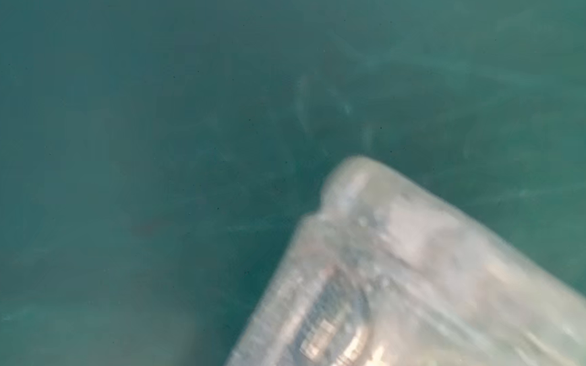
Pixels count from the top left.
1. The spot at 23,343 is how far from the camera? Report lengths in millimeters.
Roughly 134 millimeters
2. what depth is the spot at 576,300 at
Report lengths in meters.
Roughly 0.124 meters
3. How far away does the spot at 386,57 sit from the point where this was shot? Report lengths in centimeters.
Roughly 12.3 centimeters
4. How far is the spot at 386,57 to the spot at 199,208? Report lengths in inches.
Roughly 2.5 inches
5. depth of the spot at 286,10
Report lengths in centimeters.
Roughly 12.4 centimeters
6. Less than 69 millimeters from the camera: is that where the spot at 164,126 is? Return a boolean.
False
